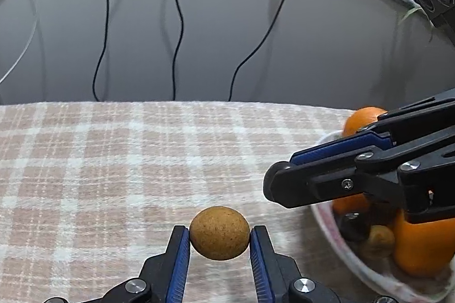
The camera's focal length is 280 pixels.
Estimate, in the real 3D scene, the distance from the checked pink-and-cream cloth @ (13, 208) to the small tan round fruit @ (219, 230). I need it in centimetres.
It's about 15.1 centimetres.
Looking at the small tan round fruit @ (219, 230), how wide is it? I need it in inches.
I'd say 1.0 inches.
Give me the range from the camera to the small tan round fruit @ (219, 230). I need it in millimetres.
Roughly 113 millimetres from the viewpoint.
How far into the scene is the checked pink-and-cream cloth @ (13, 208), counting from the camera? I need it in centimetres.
15.2 centimetres, roughly.
